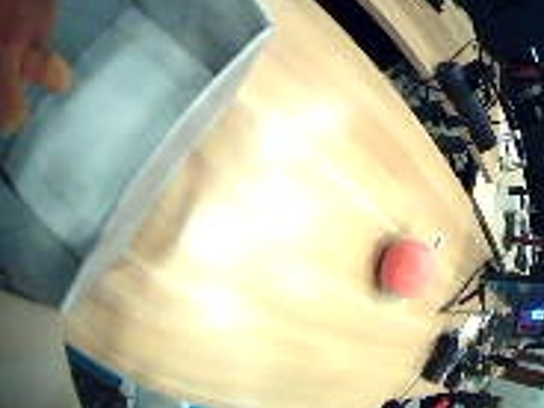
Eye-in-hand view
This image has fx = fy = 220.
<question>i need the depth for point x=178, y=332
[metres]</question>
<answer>0.316 metres</answer>
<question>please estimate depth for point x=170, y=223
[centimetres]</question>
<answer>30.2 centimetres</answer>
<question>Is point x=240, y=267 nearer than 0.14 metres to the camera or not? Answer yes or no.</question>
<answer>no</answer>
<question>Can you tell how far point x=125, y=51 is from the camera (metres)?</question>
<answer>0.239 metres</answer>
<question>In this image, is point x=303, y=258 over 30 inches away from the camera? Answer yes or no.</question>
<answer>no</answer>
